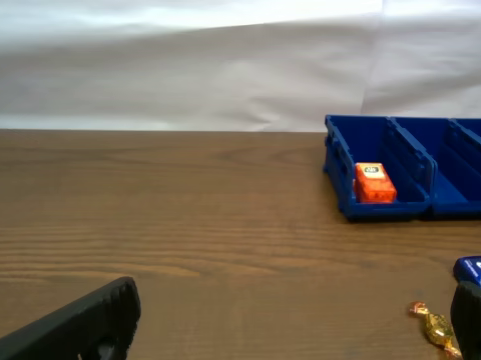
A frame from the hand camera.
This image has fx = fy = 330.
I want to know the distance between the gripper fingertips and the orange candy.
12.3 inches
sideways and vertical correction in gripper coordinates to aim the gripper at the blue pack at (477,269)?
right by 6.7 inches, down by 5.6 inches
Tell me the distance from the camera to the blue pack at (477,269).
12.3 inches
